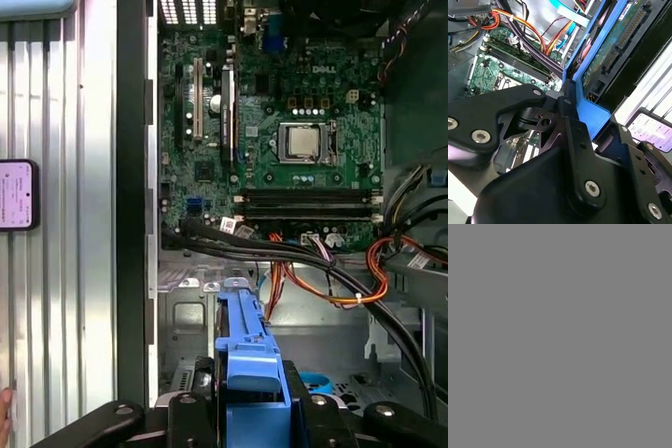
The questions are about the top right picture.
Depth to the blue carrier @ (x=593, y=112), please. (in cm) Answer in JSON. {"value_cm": 12.6}
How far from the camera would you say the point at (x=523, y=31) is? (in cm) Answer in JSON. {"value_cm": 31.5}
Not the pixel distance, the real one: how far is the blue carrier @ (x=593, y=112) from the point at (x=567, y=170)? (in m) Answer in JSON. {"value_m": 0.062}
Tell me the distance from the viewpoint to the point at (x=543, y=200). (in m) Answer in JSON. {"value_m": 0.061}
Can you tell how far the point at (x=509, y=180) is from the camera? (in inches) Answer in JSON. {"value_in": 2.4}
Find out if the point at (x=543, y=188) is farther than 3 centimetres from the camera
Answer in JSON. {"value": true}
